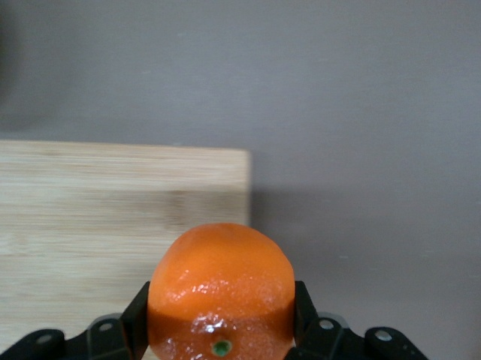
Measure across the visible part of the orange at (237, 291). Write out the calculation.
True size ≈ 6.8 cm
Endpoints: (149, 291), (294, 291)
Apparent size = 294 - 149 = 145 px
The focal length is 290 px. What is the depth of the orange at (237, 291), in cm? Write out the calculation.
Distance from the camera = focal length * true size / apparent size = 290 * 6.8 / 145 = 13.6 cm
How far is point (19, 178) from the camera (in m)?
0.221
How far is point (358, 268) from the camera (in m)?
0.263
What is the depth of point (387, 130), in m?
0.249
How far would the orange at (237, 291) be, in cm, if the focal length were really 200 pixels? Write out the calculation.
Distance from the camera = focal length * true size / apparent size = 200 * 6.8 / 145 = 9.4 cm
